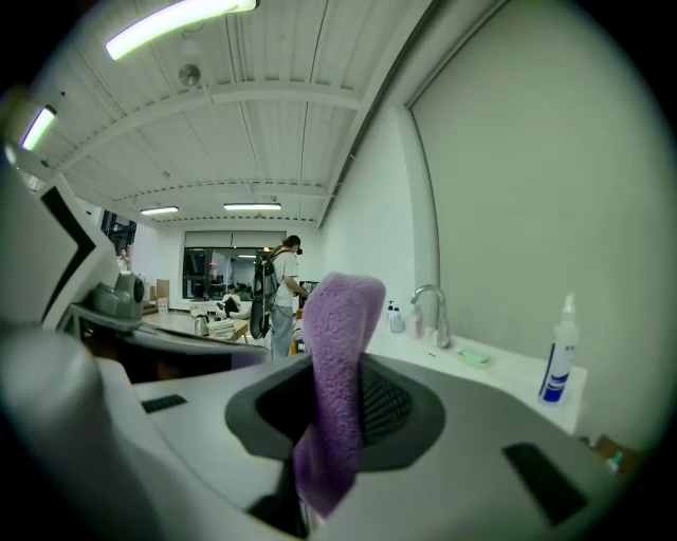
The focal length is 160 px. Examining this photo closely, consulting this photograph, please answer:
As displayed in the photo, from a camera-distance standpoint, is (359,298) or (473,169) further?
(473,169)

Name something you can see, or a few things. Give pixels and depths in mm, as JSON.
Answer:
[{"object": "cloth", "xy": [336, 348], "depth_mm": 88}]

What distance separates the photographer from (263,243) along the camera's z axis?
159.42 inches

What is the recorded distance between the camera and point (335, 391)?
0.08 metres

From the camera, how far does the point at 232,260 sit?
3.89 meters

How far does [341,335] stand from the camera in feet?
0.30

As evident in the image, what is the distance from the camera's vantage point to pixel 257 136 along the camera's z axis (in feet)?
5.05

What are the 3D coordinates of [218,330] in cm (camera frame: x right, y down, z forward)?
(-121.1, 56.6, 131.3)

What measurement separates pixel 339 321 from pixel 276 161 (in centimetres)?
279.1

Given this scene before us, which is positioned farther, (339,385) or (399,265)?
(399,265)

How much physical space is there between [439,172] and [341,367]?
1.17 m

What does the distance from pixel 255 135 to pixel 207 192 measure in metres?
1.66

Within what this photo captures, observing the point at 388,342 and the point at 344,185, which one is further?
the point at 344,185

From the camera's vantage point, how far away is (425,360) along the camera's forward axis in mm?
509

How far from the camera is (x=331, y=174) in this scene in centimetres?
249.1

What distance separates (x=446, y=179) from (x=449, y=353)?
0.92 meters

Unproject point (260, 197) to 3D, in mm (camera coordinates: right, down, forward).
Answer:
(-1674, -1601, 2970)

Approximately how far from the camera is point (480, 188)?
567mm
